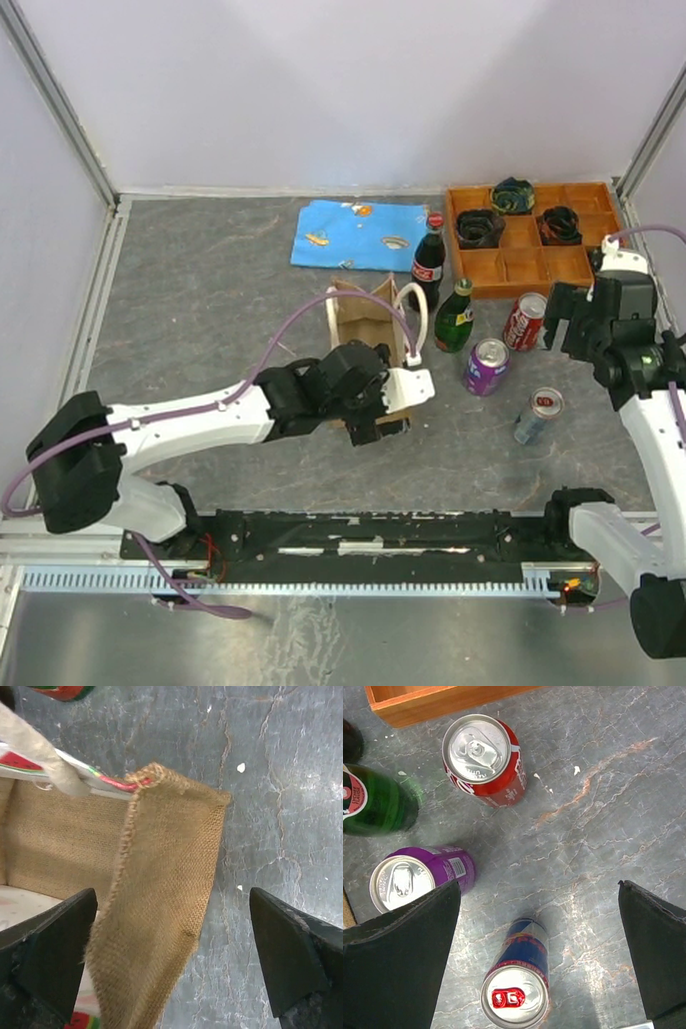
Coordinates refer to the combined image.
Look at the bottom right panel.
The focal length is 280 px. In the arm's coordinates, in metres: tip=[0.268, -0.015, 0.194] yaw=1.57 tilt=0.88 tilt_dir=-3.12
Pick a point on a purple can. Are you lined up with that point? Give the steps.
Purple can: at (413, 879)
Going straight down, the gripper lands at: (543, 870)
Error right in the picture ≈ -0.102 m
Error up in the picture ≈ -0.001 m
Picture right, in the arm's axes = (cos(yaw), sin(yaw)) = (cos(1.57), sin(1.57)) = (0.001, 1.000)
Picture up, in the arm's axes = (-sin(yaw), cos(yaw)) = (-1.000, 0.001)
Move = error right × picture right + error up × picture up = -0.102 × (0.001, 1.000) + (-0.001) × (-1.000, 0.001) = (0.001, -0.102) m
Goal = tip + move = (0.268, -0.015) + (0.001, -0.102) = (0.269, -0.117) m
Length of the move = √(0.001² + (-0.102)²) = 0.102 m
Lined up (within 0.02 m)? 0.102 ≥ 0.02, so no
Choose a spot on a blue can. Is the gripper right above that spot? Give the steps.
Blue can: at (517, 989)
Going straight down, the gripper lands at: (543, 870)
Error right in the picture ≈ -0.018 m
Error up in the picture ≈ -0.081 m
Picture right, in the arm's axes = (cos(yaw), sin(yaw)) = (cos(1.57), sin(1.57)) = (0.001, 1.000)
Picture up, in the arm's axes = (-sin(yaw), cos(yaw)) = (-1.000, 0.001)
Move = error right × picture right + error up × picture up = -0.018 × (0.001, 1.000) + (-0.081) × (-1.000, 0.001) = (0.081, -0.018) m
Goal = tip + move = (0.268, -0.015) + (0.081, -0.018) = (0.349, -0.033) m
Length of the move = √(0.081² + (-0.018)²) = 0.083 m
Lined up (within 0.02 m)? 0.083 ≥ 0.02, so no
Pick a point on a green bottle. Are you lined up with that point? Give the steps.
Green bottle: at (363, 797)
Going straight down, the gripper lands at: (543, 870)
Error right in the picture ≈ -0.150 m
Error up in the picture ≈ 0.068 m
Picture right, in the arm's axes = (cos(yaw), sin(yaw)) = (cos(1.57), sin(1.57)) = (0.001, 1.000)
Picture up, in the arm's axes = (-sin(yaw), cos(yaw)) = (-1.000, 0.001)
Move = error right × picture right + error up × picture up = -0.150 × (0.001, 1.000) + 0.068 × (-1.000, 0.001) = (-0.068, -0.150) m
Goal = tip + move = (0.268, -0.015) + (-0.068, -0.150) = (0.200, -0.165) m
Length of the move = √((-0.068)² + (-0.150)²) = 0.165 m
Lined up (within 0.02 m)? 0.165 ≥ 0.02, so no
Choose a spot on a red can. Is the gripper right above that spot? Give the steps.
Red can: at (483, 757)
Going straight down, the gripper lands at: (543, 870)
Error right in the picture ≈ -0.045 m
Error up in the picture ≈ 0.094 m
Picture right, in the arm's axes = (cos(yaw), sin(yaw)) = (cos(1.57), sin(1.57)) = (0.001, 1.000)
Picture up, in the arm's axes = (-sin(yaw), cos(yaw)) = (-1.000, 0.001)
Move = error right × picture right + error up × picture up = -0.045 × (0.001, 1.000) + 0.094 × (-1.000, 0.001) = (-0.094, -0.045) m
Goal = tip + move = (0.268, -0.015) + (-0.094, -0.045) = (0.174, -0.060) m
Length of the move = √((-0.094)² + (-0.045)²) = 0.104 m
Lined up (within 0.02 m)? 0.104 ≥ 0.02, so no
